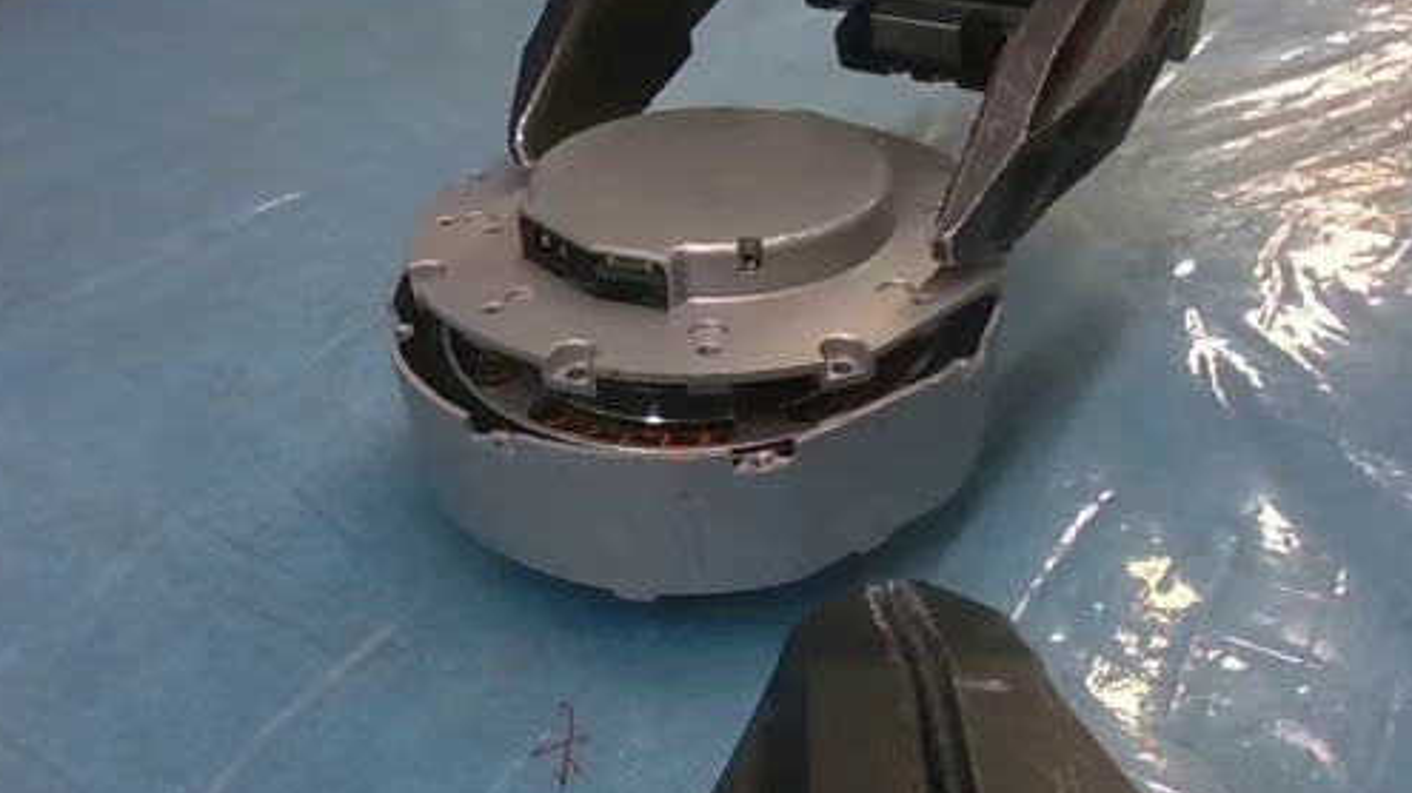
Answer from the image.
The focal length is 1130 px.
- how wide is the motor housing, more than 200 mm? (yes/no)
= no
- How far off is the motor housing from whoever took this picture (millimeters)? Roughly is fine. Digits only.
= 149
